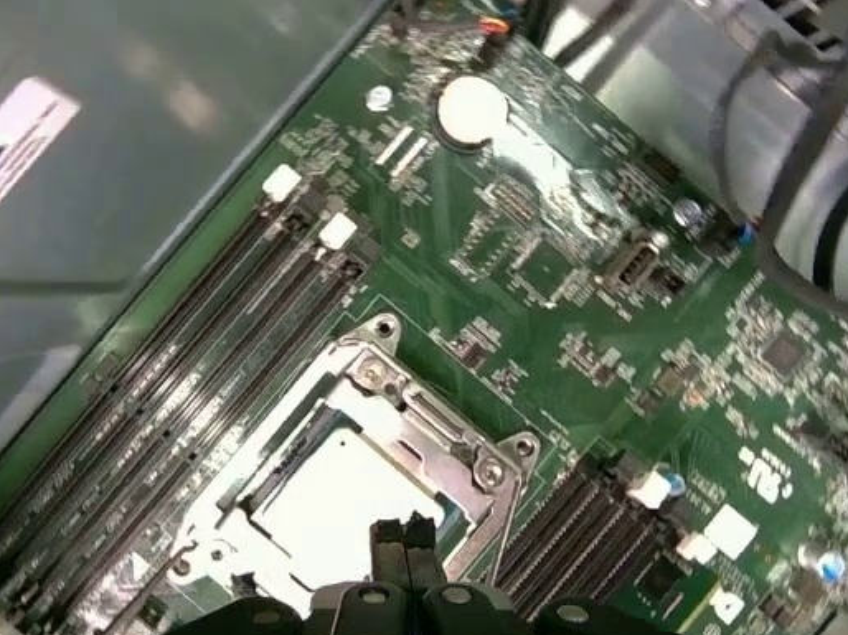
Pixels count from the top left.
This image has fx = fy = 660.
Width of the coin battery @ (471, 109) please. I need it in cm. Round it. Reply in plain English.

In reality, the coin battery @ (471, 109) is 2 centimeters wide.

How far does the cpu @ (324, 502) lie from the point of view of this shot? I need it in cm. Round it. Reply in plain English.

The depth of the cpu @ (324, 502) is 19 centimeters.

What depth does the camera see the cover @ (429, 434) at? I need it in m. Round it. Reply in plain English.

From the viewpoint of this photo, the cover @ (429, 434) is 0.19 meters away.

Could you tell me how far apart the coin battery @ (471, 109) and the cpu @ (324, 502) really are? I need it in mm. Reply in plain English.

Going straight from the coin battery @ (471, 109) to the cpu @ (324, 502) covers 123 millimeters.

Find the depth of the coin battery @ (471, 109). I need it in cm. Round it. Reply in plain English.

The coin battery @ (471, 109) is at a depth of 19 centimeters.

